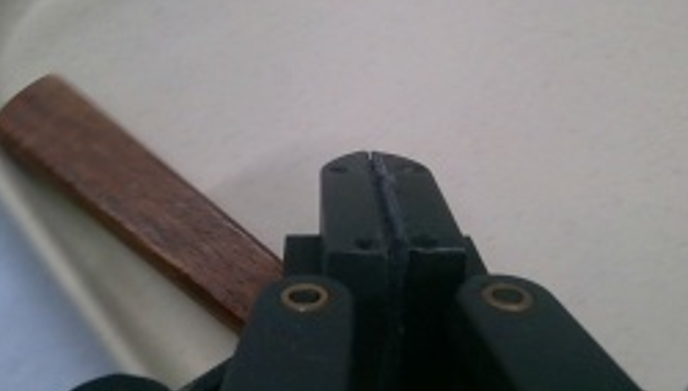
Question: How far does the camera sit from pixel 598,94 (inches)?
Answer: About 5.7 inches.

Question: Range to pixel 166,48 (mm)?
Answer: About 125 millimeters.

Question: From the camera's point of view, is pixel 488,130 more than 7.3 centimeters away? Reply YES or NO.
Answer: YES.

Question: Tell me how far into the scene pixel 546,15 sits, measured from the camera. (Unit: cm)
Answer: About 14.8 centimeters.

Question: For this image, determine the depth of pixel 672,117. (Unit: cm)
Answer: About 14.8 centimeters.

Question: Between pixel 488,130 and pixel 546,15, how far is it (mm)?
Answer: About 37 millimeters.

